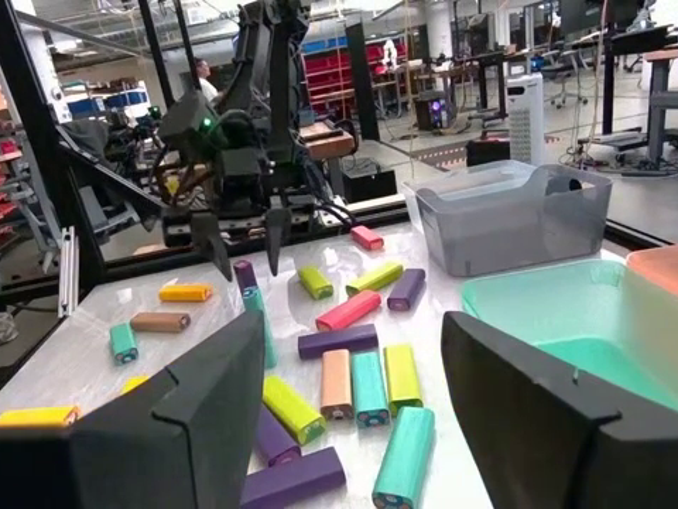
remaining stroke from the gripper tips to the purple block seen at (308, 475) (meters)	0.128
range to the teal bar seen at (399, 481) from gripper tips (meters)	0.205
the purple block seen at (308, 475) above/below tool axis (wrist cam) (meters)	down 0.176
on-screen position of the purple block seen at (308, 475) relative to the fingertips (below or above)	below
